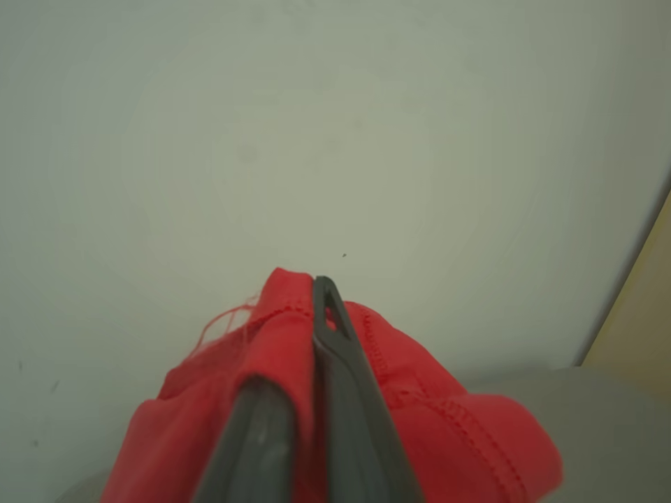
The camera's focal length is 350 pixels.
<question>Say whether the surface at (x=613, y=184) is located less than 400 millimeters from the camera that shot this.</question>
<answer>no</answer>
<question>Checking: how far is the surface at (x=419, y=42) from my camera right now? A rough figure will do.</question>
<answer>That's 393 millimeters.</answer>
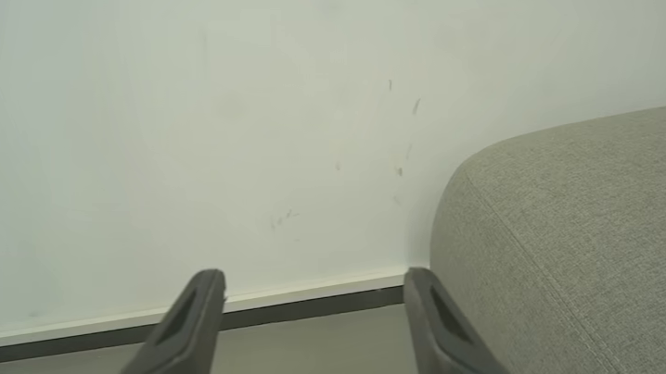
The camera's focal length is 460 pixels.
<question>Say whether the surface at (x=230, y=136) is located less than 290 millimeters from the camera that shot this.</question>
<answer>no</answer>
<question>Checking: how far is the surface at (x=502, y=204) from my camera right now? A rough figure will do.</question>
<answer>That's 422 millimeters.</answer>
